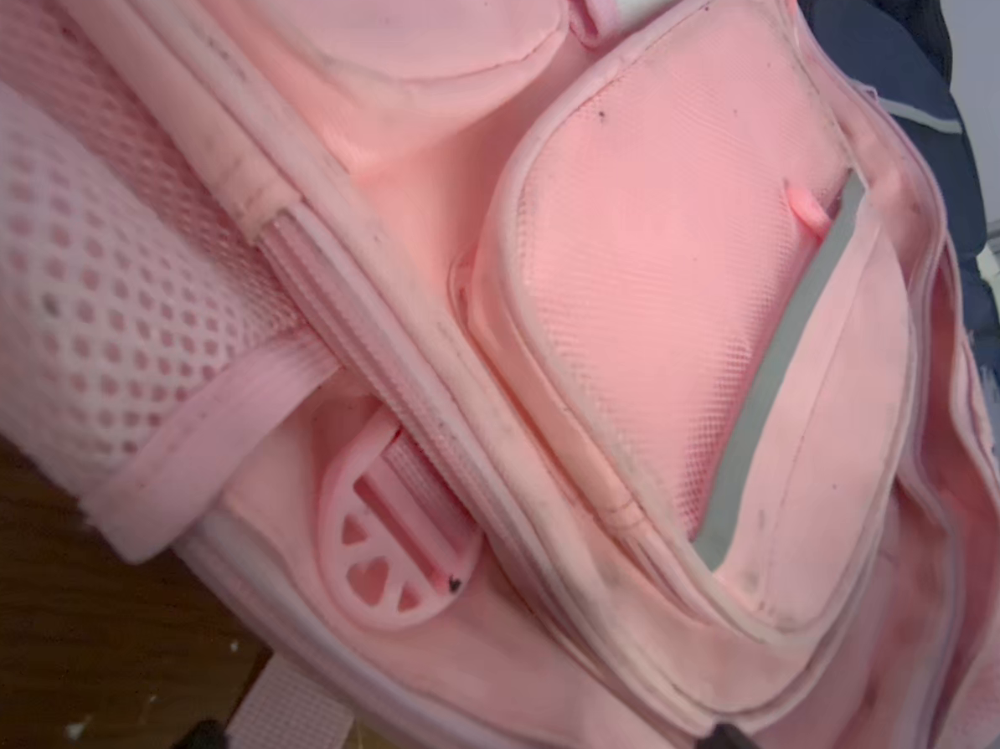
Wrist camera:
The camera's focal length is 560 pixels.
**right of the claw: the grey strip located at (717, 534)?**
yes

